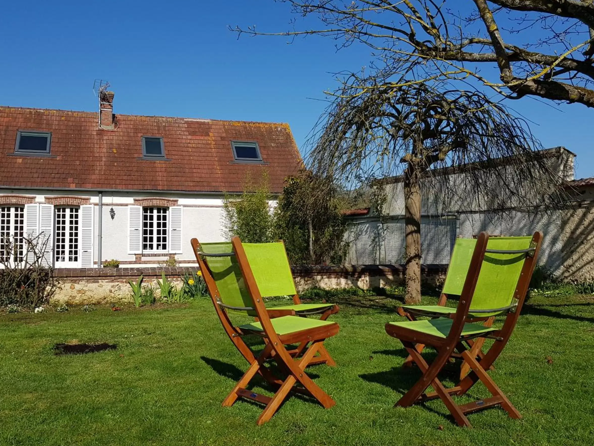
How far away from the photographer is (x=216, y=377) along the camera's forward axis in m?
4.68

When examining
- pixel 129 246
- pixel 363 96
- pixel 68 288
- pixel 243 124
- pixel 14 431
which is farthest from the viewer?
pixel 243 124

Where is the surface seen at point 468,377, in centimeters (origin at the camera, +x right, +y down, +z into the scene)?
(125, 113, 406)

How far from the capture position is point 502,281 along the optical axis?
12.1ft

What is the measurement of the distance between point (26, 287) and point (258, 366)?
7.52 metres

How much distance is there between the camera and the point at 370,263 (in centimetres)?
1594

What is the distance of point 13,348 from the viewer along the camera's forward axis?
20.0ft

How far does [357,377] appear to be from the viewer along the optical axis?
4.60 meters

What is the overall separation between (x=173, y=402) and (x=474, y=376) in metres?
2.19

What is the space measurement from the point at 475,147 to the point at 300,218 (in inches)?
210

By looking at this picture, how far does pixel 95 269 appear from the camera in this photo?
34.8 feet

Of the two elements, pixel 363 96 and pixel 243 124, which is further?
pixel 243 124

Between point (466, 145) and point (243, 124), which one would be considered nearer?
point (466, 145)

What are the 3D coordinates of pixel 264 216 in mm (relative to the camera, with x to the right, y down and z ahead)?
(-964, -203, 16056)

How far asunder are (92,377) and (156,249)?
45.6ft

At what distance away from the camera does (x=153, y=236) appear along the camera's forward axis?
18.3 meters

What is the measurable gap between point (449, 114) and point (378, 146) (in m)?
1.21

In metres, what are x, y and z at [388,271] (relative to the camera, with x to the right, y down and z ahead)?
(2.03, 1.07, 12.27)

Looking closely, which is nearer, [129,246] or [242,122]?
[129,246]

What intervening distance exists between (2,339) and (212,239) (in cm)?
1220

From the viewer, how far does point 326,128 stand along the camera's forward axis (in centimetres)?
860

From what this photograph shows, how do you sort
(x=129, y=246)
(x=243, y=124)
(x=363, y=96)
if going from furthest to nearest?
(x=243, y=124), (x=129, y=246), (x=363, y=96)

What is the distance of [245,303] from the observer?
3.84 metres
